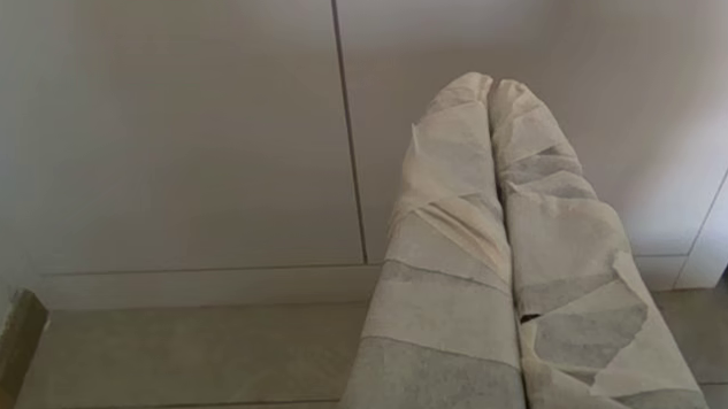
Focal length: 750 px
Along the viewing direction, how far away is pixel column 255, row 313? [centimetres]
117.4 cm
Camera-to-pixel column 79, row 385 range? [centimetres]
111.3 cm
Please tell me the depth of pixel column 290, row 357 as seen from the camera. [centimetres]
113.1 cm
